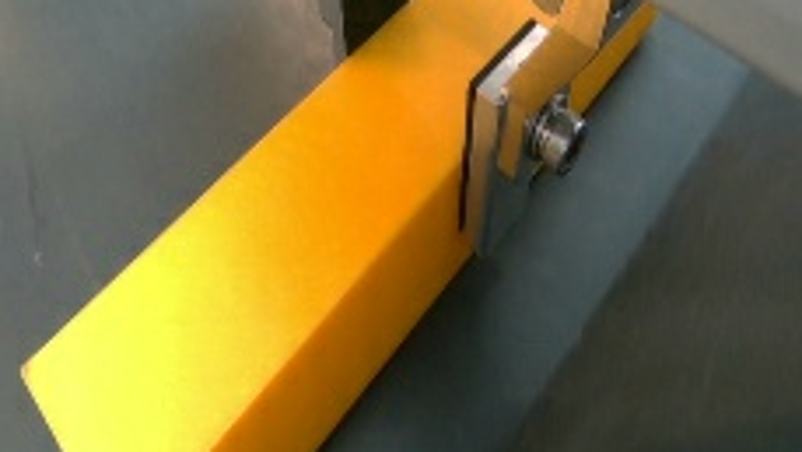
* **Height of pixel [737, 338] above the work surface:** 3.7 centimeters
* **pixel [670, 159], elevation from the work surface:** 0.0 centimeters
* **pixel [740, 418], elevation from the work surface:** 4.3 centimeters
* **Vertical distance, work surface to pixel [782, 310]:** 4.2 centimeters
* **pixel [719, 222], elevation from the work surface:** 2.4 centimeters
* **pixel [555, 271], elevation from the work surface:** 0.0 centimeters
